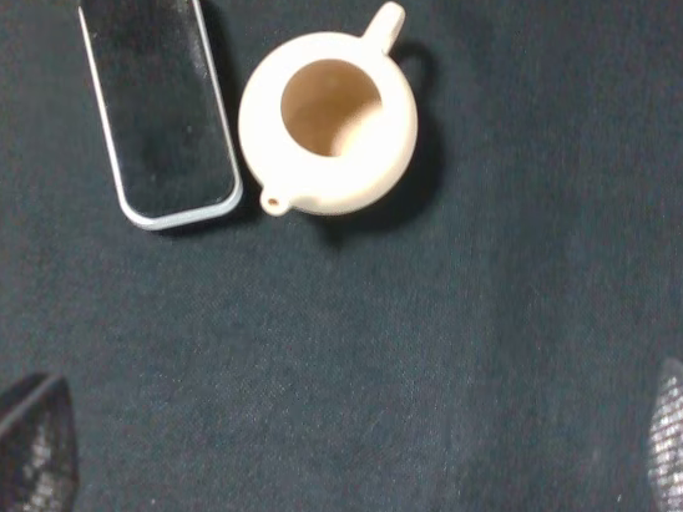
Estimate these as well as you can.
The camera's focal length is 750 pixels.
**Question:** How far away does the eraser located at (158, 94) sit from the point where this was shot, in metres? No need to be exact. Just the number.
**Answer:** 0.37

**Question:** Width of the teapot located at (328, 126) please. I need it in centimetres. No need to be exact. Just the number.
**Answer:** 8

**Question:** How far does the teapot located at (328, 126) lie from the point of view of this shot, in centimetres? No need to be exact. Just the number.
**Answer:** 39

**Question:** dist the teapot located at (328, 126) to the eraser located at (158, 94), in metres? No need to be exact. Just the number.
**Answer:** 0.09

